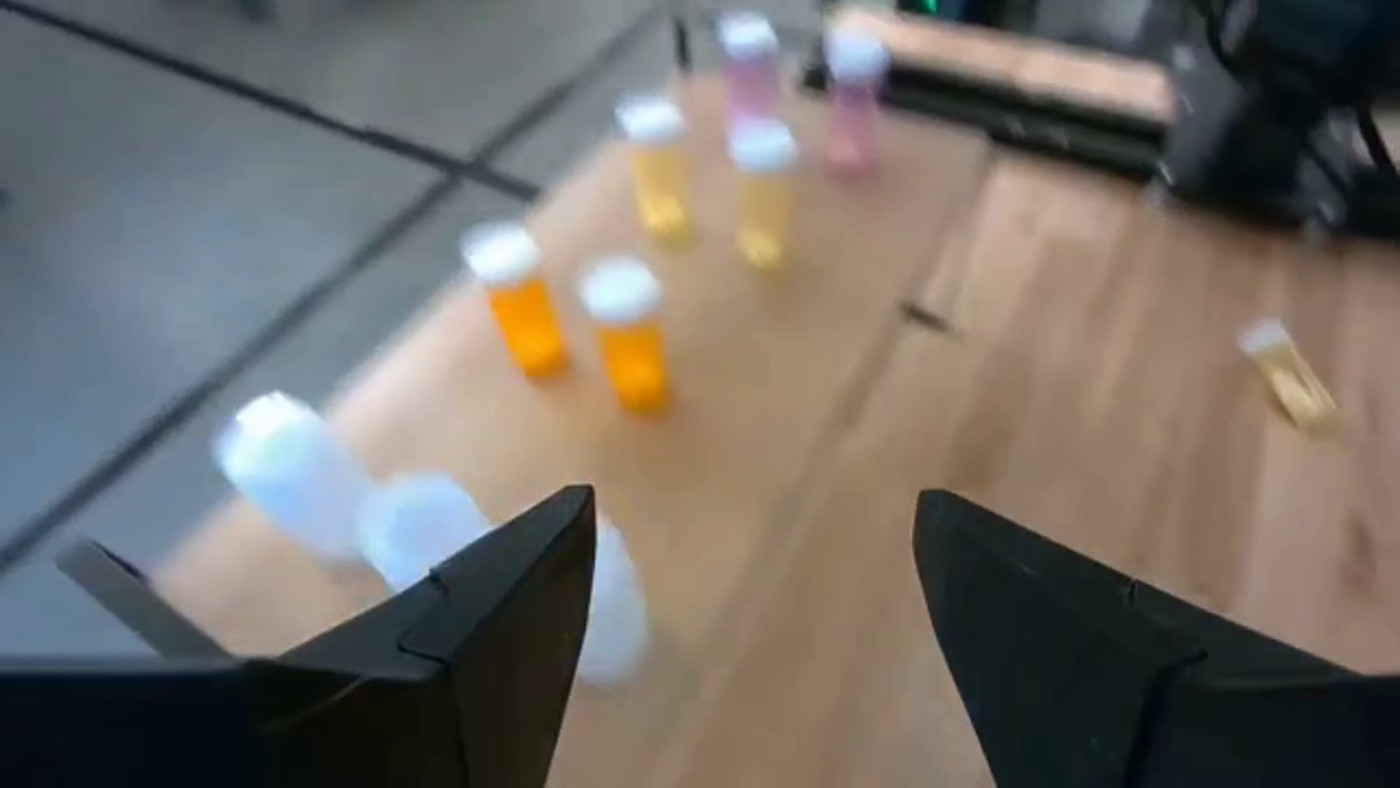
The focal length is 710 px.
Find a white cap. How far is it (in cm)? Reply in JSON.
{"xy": [620, 287], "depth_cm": 24.9}
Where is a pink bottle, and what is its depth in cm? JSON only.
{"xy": [858, 58], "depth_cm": 33.6}
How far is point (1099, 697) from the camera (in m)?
0.07
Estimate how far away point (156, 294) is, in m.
1.88
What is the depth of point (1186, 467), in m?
0.42
